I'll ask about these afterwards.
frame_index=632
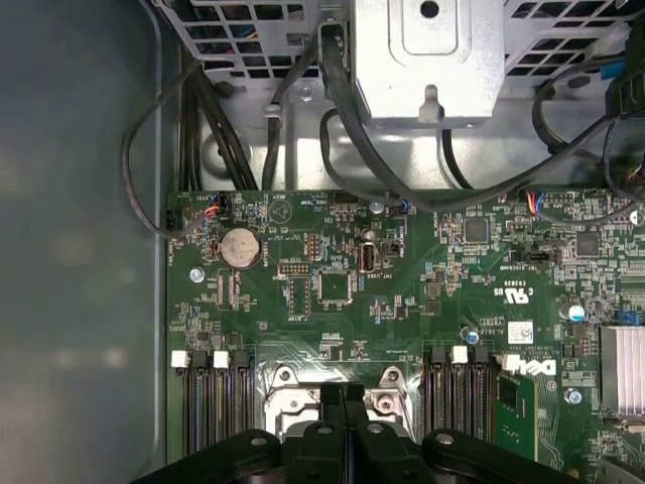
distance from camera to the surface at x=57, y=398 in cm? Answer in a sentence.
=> The distance between the lens and the surface at x=57, y=398 is 13.0 cm.
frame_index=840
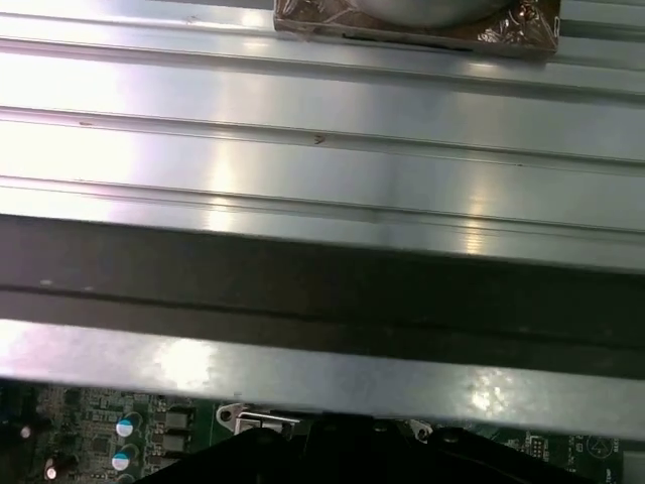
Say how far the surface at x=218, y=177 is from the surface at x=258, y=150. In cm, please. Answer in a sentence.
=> The distance from the surface at x=218, y=177 to the surface at x=258, y=150 is 2.8 cm.
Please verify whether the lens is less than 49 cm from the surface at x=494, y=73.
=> Yes.
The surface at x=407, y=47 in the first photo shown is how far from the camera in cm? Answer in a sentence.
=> The surface at x=407, y=47 in the first photo shown appears at a camera distance of 12.8 cm.
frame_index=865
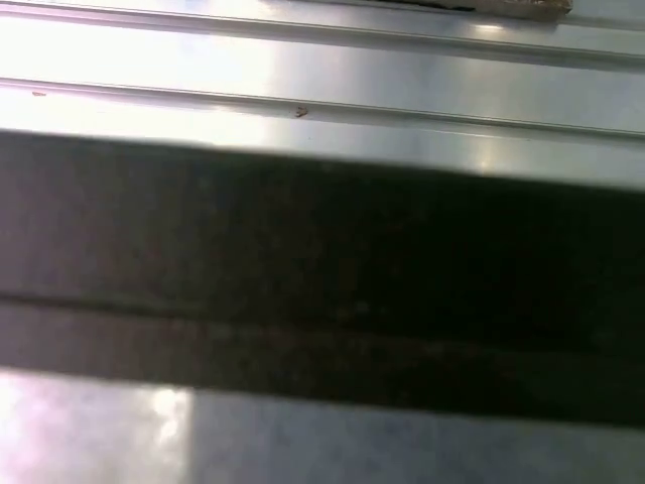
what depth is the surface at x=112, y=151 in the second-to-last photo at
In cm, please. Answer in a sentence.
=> The surface at x=112, y=151 in the second-to-last photo has a depth from the camera of 22.8 cm.
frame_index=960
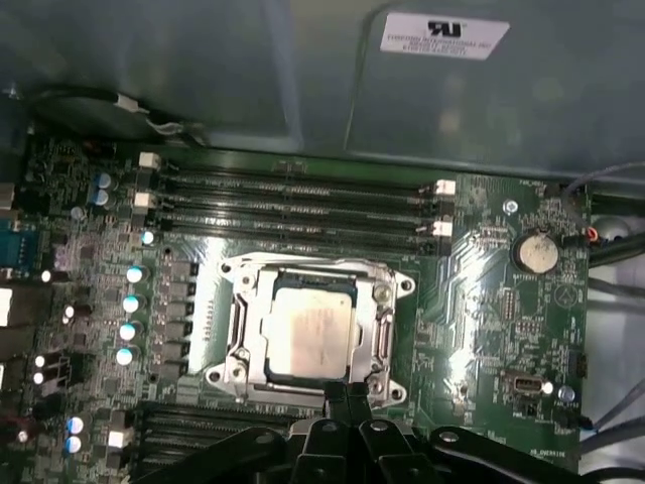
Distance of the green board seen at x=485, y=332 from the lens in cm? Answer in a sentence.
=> Seen from the camera, the green board seen at x=485, y=332 lies at a depth of 20.7 cm.
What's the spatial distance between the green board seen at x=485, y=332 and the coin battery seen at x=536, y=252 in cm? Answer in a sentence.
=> The segment joining the green board seen at x=485, y=332 and the coin battery seen at x=536, y=252 has a length of 4.9 cm.
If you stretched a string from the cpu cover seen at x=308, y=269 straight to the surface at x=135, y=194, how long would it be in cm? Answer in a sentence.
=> The 3D distance between the cpu cover seen at x=308, y=269 and the surface at x=135, y=194 comes to 10.0 cm.
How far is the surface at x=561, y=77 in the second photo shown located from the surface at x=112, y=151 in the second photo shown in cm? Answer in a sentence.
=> From the surface at x=561, y=77 in the second photo shown to the surface at x=112, y=151 in the second photo shown it is 26.3 cm.
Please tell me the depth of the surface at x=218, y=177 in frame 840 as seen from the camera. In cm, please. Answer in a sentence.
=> The surface at x=218, y=177 in frame 840 sits 22.8 cm from the camera.
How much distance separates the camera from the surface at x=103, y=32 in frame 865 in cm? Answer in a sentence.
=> The surface at x=103, y=32 in frame 865 sits 20.3 cm from the camera.
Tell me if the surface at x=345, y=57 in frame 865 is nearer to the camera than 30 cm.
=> Yes.
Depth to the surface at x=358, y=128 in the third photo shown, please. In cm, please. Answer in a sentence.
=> The distance between the lens and the surface at x=358, y=128 in the third photo shown is 20.1 cm.
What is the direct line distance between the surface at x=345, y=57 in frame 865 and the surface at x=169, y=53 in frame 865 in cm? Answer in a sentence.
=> The distance from the surface at x=345, y=57 in frame 865 to the surface at x=169, y=53 in frame 865 is 9.0 cm.
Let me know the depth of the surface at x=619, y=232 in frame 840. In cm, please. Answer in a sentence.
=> Along the camera's viewing axis, the surface at x=619, y=232 in frame 840 is 22.4 cm out.
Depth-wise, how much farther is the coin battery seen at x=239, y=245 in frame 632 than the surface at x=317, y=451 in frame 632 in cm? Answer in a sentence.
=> Seen from the camera, the coin battery seen at x=239, y=245 in frame 632 lies further off than the surface at x=317, y=451 in frame 632 by about 10.5 cm.
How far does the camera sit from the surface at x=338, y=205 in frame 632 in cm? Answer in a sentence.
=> The depth at the surface at x=338, y=205 in frame 632 is 21.0 cm.
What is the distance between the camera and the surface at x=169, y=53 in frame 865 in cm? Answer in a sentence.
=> The camera is separated from the surface at x=169, y=53 in frame 865 by 20.3 cm.
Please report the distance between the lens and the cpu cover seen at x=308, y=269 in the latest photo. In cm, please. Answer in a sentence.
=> The camera sees the cpu cover seen at x=308, y=269 in the latest photo at a depth of 20.4 cm.
